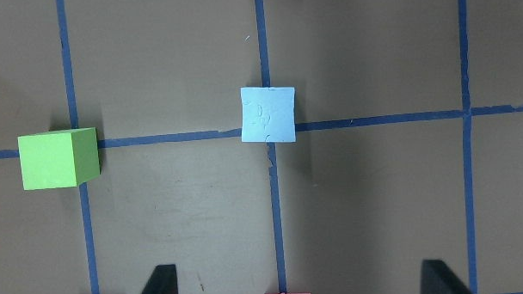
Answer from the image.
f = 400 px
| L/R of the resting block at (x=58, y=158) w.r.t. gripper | left |
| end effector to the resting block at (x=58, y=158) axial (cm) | 27.6 |
